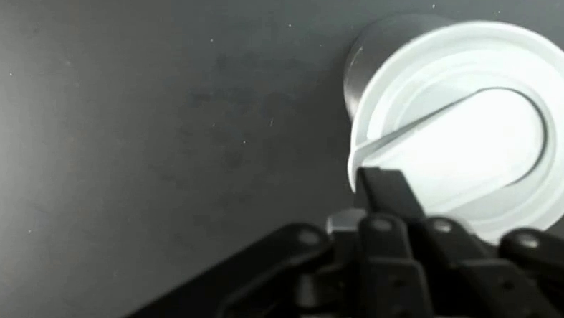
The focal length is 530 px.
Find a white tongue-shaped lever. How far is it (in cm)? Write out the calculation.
Position in the image: (475, 147)
Endpoints: (438, 113), (481, 197)
Span in the image = √((481 - 438)² + (197 - 113)²) = 94 px
Real span ≈ 3.5 cm
Distance = focal length × real span / span in the image = 530 × 3.5 / 94 = 19.7 cm
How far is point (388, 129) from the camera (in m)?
0.19
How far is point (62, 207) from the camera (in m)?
0.49
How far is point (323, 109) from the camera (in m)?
0.44
